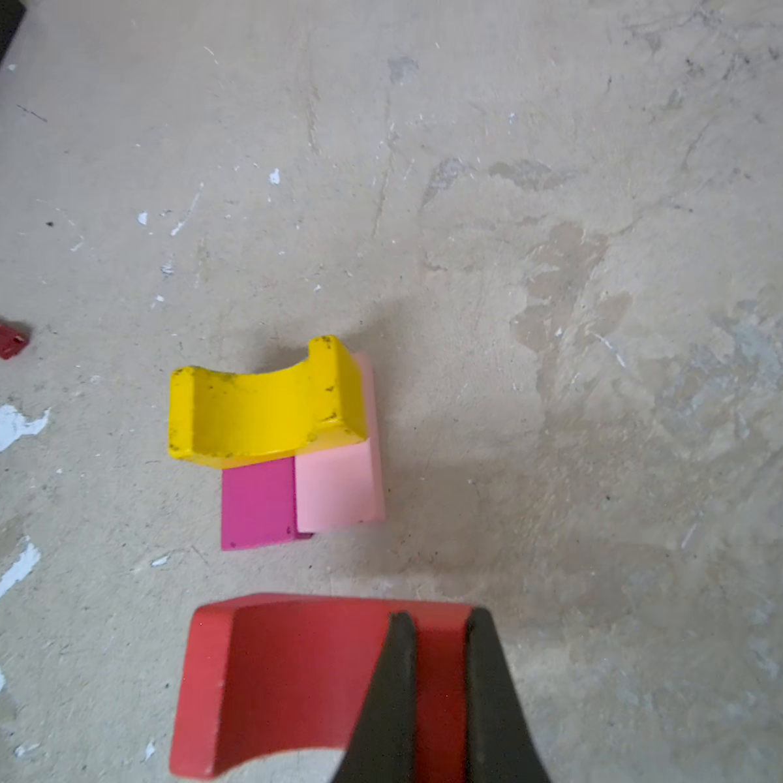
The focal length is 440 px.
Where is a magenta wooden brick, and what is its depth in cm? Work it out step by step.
Position in the image: (258, 504)
Opposite edges: (221, 513), (296, 498)
Apparent size = sqrt((296 - 221)**2 + (513 - 498)**2) = 76 px
Actual size ~ 2.9 cm
Depth = focal length * actual size / apparent size = 440 * 2.9 / 76 = 16.8 cm
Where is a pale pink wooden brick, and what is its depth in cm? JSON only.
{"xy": [336, 491], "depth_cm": 15.6}
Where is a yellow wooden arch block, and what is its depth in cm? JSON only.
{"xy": [267, 413], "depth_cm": 15.4}
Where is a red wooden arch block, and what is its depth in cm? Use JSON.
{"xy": [282, 677], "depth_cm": 10.0}
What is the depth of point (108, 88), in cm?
25.6
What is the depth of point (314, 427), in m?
0.137
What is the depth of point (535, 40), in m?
0.223
